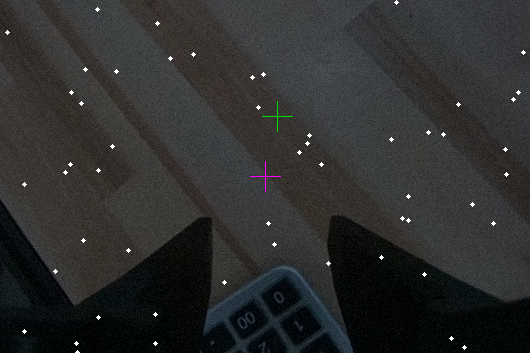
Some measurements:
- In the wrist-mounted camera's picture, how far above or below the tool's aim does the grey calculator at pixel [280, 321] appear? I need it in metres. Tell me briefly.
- Just 0.087 m down.
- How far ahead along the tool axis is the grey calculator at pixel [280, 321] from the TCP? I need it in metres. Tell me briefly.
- 0.057 m or so.
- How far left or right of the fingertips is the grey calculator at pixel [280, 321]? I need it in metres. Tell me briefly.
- It comes to 0.015 m to the right.
